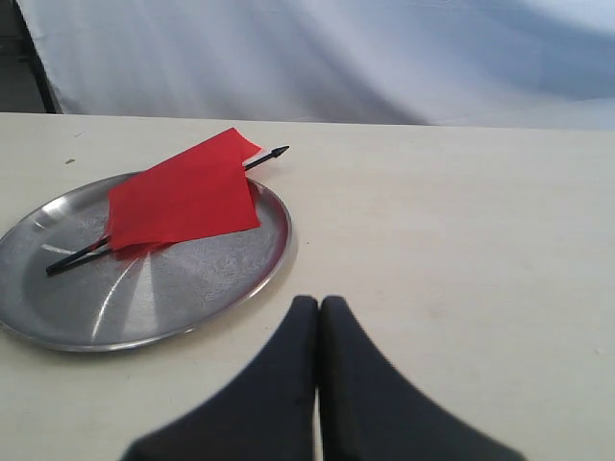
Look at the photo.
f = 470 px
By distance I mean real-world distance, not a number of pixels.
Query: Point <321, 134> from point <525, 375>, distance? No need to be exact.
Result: approximately 17 in
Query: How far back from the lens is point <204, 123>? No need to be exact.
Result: approximately 28 in
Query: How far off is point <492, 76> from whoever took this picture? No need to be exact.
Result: approximately 42 in
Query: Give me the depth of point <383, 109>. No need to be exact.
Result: approximately 45 in
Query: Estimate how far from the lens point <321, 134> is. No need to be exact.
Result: approximately 26 in
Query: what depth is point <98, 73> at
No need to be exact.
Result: approximately 48 in
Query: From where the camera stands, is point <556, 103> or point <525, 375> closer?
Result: point <525, 375>
